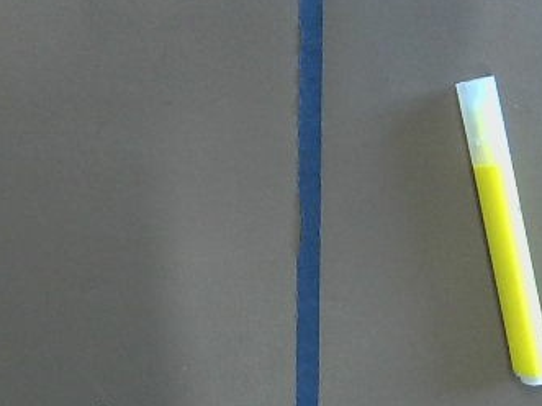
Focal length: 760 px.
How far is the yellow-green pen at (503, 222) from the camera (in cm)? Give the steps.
True span ~ 13.3 cm
Opposite edges: (474, 79), (536, 385)
Apparent span = sqrt((536 - 474)**2 + (385 - 79)**2) = 312 px
Distance from the camera = focal length * true span / apparent span = 760 * 13.3 / 312 = 32.4 cm
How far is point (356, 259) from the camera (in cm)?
33.2
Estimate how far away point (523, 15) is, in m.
0.317
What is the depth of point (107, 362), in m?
0.345
